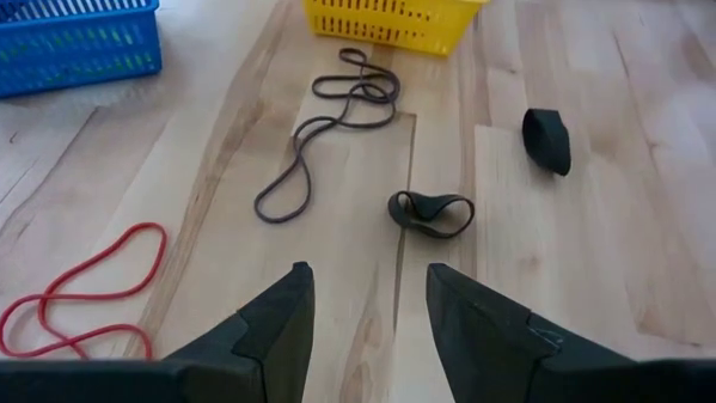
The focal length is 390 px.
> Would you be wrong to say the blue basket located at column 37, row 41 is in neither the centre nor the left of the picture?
Yes.
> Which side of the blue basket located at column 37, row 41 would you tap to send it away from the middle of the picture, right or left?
Right.
